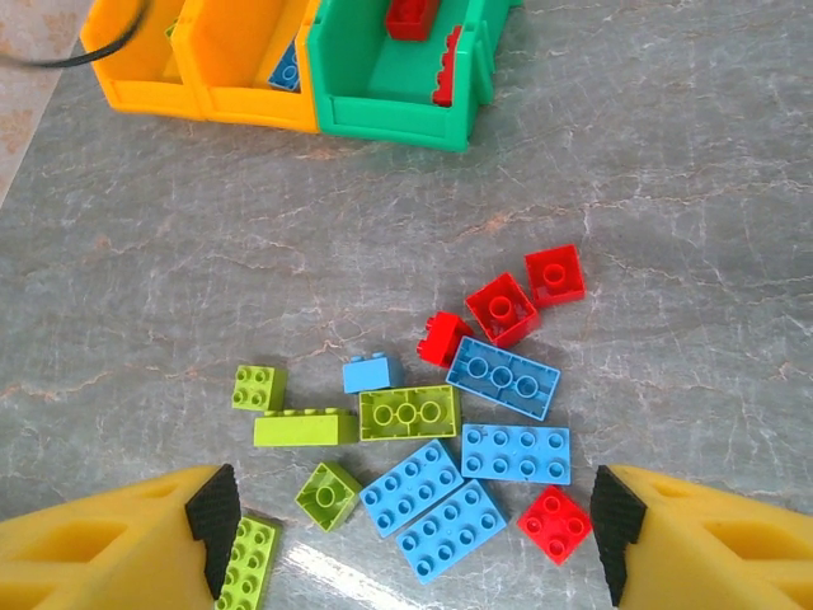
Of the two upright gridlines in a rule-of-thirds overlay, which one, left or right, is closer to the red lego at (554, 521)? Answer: right
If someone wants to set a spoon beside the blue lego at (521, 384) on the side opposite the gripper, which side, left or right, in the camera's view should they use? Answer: right
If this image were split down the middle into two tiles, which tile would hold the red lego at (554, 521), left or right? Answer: right
